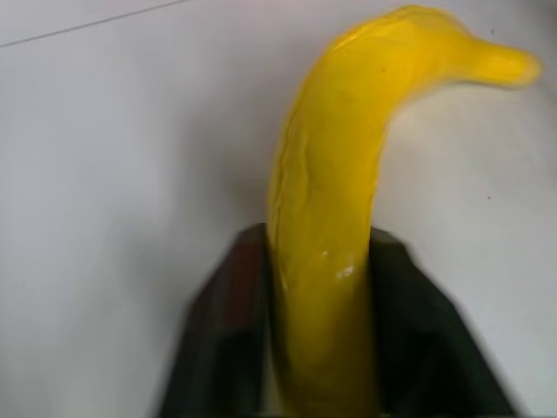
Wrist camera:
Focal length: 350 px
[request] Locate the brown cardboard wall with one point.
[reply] I don't see a brown cardboard wall.
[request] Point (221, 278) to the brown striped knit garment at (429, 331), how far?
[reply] I can't find the brown striped knit garment in this picture.
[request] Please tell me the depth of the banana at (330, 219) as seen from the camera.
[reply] Approx. 0.067 m.
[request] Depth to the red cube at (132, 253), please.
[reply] The camera can't see the red cube from here.
